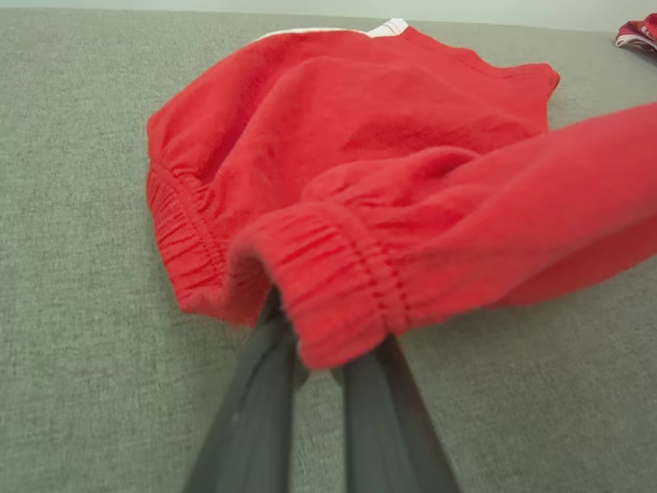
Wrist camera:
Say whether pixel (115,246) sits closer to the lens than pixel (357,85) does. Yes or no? yes
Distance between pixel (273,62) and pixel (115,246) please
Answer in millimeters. A straight line from pixel (273,62) to pixel (115,246) would be 133 mm long.
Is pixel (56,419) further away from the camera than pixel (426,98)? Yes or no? no
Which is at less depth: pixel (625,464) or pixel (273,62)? Between pixel (625,464) and pixel (273,62), the one more in the foreground is pixel (625,464).
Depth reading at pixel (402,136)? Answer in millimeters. Relative to the camera, pixel (402,136) sits at a depth of 226 mm.
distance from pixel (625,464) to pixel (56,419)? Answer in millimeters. The estimated distance from pixel (56,419) to pixel (625,464) is 195 mm.
